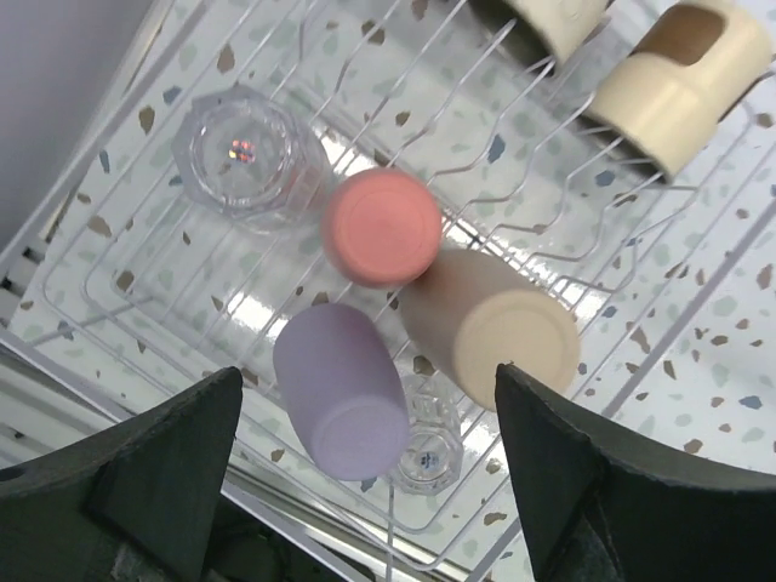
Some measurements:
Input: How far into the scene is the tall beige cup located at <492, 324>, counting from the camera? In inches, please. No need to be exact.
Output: Approximately 8 in
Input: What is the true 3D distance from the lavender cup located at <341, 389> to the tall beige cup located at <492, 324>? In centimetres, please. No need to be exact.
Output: Approximately 8 cm
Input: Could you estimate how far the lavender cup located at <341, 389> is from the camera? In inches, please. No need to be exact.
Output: Approximately 9 in
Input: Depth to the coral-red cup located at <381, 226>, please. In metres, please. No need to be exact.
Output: Approximately 0.23 m
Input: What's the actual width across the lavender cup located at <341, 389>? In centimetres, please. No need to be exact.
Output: Approximately 6 cm
